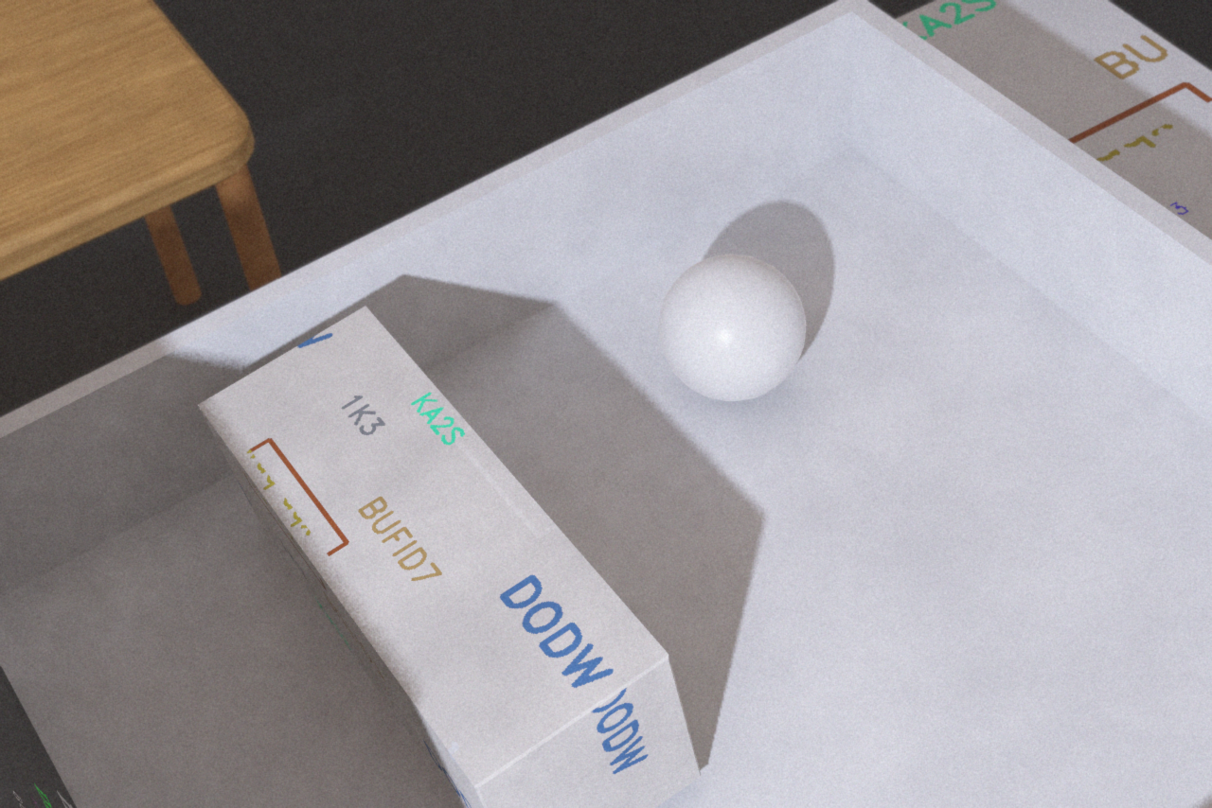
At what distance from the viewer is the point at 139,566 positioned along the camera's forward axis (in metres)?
0.707

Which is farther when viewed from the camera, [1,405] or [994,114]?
[1,405]

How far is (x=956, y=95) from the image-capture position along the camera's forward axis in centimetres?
74.1

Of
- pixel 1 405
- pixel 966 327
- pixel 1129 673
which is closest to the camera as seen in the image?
pixel 1129 673

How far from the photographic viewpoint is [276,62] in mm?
2265

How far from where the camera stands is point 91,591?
70.1 cm

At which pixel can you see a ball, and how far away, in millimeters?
(732, 327), 693 millimeters

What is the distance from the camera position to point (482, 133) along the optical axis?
2.130 metres

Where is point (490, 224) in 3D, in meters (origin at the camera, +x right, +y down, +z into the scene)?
(-0.046, -0.070, 0.733)

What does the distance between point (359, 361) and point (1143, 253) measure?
11.36 inches

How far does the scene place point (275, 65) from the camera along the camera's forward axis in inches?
89.02

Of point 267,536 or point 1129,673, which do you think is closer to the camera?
point 1129,673

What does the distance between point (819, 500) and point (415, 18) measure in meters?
1.712

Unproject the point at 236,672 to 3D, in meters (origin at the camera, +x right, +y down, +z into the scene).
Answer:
(-0.132, 0.096, 0.669)

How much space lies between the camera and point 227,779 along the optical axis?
0.638 metres

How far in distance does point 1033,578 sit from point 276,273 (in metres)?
0.972

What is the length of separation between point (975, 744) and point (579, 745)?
0.143 m

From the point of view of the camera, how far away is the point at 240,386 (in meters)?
0.661
